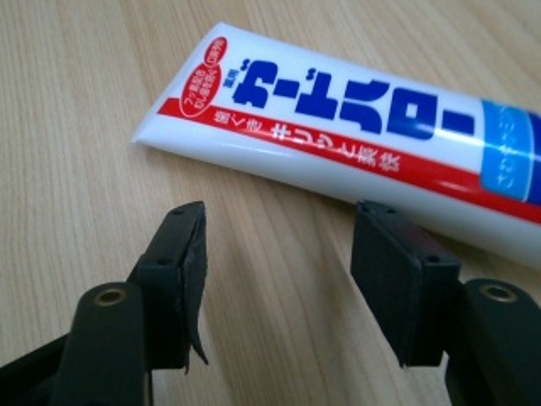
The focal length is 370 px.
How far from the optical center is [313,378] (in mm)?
108

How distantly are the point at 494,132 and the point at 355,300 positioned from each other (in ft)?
0.199

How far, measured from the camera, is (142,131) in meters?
0.122

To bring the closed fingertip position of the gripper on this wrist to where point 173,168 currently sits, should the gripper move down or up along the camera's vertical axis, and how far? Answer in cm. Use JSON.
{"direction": "up", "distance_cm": 2.1}

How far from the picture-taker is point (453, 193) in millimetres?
101

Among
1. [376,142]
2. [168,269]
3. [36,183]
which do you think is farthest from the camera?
[36,183]

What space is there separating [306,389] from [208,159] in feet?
0.248

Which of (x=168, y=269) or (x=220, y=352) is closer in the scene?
(x=168, y=269)

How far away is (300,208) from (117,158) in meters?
0.067

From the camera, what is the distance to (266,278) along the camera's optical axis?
11.7 cm

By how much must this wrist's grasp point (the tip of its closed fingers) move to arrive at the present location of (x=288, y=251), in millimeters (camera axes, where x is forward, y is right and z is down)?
(7, 3, 7)

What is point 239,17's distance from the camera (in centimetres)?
15.2

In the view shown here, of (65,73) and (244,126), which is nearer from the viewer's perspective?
(244,126)

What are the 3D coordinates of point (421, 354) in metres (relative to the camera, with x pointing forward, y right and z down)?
(0.074, 0.030, 0.030)

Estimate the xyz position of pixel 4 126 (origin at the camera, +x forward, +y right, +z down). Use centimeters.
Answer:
(13.2, -10.0, -2.9)

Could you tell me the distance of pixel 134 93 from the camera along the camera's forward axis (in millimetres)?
138

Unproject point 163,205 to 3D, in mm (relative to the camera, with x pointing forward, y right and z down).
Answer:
(123, -37, 1)

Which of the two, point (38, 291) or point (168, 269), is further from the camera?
point (38, 291)

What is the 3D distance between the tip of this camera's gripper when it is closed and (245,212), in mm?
16

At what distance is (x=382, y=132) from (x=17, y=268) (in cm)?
12.1

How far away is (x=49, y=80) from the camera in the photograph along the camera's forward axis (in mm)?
139

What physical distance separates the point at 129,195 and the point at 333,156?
7.0 cm

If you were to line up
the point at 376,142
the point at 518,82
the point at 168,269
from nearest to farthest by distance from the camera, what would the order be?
the point at 168,269, the point at 376,142, the point at 518,82

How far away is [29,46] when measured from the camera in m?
0.145

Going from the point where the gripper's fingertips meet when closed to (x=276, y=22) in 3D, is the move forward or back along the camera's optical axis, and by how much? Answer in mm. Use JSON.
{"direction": "forward", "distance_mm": 39}

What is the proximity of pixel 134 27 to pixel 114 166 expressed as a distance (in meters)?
0.064

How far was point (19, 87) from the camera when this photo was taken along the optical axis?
138 mm
